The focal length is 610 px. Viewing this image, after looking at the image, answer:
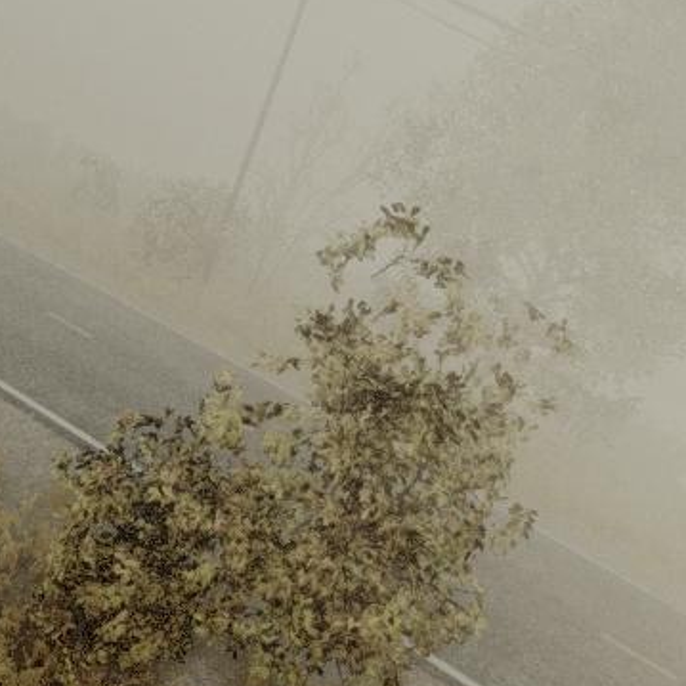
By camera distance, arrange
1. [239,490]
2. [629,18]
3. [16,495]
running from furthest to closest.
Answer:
[629,18] → [16,495] → [239,490]

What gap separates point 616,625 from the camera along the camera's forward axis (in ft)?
42.6

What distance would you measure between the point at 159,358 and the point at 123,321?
2.24 meters

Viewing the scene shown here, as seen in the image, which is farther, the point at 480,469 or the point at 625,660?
the point at 625,660

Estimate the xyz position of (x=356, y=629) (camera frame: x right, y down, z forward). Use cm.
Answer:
(13, 294, 595)

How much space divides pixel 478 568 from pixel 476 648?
254 centimetres

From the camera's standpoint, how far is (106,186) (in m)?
29.1

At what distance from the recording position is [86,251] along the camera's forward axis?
72.1 ft

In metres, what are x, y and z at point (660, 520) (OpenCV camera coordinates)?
(10.28, 6.01, 21.00)

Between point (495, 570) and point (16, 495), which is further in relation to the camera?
point (495, 570)

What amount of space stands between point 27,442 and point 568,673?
10670mm

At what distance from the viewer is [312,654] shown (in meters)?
6.23

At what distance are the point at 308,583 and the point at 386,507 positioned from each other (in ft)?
6.38

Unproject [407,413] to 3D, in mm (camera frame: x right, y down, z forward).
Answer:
(557, 674, 5618)

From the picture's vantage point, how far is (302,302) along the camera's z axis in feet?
93.3

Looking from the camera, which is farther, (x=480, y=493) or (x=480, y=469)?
(x=480, y=493)

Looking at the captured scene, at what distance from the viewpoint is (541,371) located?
19.2 m

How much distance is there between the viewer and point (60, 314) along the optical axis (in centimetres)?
1578

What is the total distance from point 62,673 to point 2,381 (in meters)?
6.99

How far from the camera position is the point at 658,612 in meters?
14.5

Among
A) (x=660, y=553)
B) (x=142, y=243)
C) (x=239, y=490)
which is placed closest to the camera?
(x=239, y=490)

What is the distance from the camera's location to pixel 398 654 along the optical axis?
252 inches
